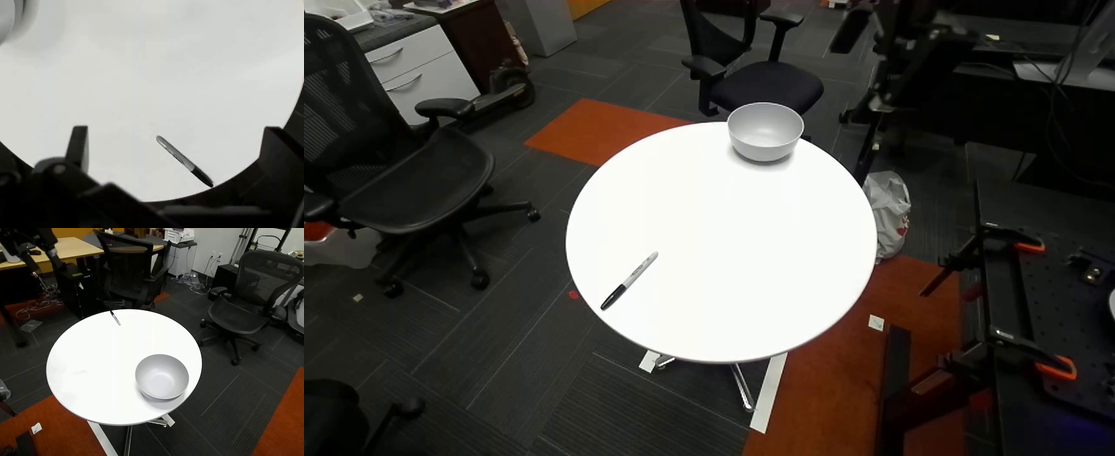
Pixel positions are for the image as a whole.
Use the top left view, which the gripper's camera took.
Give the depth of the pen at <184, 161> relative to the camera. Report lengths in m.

About 0.58 meters.

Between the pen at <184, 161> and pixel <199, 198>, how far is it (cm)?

Roughly 113 centimeters in a straight line.

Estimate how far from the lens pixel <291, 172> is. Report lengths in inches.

It's 6 inches away.

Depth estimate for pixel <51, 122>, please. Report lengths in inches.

Close to 24 inches.

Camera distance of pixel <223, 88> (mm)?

Its depth is about 506 millimeters.

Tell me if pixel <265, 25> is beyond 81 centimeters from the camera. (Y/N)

N

